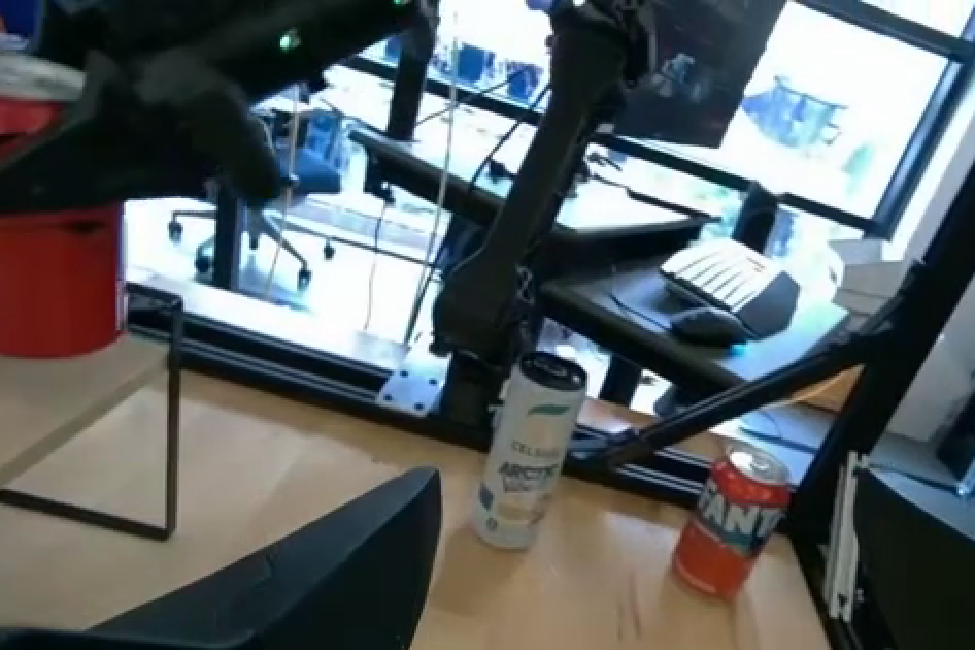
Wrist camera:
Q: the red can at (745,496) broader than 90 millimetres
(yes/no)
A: no
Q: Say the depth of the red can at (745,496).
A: 51.8 centimetres
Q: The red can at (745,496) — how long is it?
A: 12.6 centimetres
